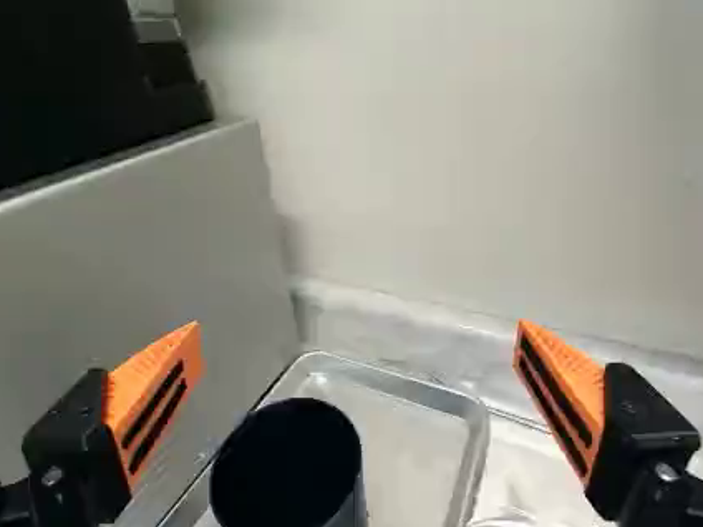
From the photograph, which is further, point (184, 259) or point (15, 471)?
point (184, 259)

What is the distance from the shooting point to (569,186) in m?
0.346

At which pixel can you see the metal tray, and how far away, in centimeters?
(410, 464), 41.0 centimeters

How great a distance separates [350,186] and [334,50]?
140 millimetres

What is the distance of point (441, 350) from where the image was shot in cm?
46.6

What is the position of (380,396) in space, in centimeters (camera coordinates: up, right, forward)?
(-15.9, 3.4, 48.5)

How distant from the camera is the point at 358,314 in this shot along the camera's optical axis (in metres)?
0.500

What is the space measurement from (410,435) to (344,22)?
42.4 cm

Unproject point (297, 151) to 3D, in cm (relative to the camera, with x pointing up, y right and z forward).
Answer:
(13.0, -6.3, 45.2)

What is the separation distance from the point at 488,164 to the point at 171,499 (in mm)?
417

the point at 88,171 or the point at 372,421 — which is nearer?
the point at 88,171

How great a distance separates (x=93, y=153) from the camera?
27.0cm

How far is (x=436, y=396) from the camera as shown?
45.7 centimetres

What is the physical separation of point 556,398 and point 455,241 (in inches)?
11.44

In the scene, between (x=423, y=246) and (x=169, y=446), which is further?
(x=423, y=246)

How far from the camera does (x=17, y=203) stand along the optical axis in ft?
0.708

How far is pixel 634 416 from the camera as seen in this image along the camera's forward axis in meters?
0.108

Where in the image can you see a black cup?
(307,514)

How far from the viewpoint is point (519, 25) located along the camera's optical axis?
0.303 metres
